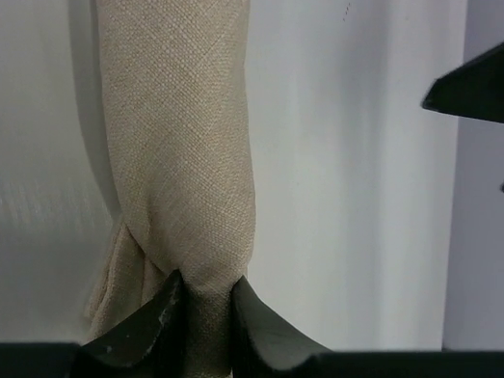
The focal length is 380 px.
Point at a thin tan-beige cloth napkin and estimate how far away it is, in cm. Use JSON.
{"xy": [171, 50], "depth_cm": 11.4}
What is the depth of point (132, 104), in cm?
11.9
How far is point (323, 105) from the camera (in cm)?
22.8
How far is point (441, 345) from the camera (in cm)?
56.9
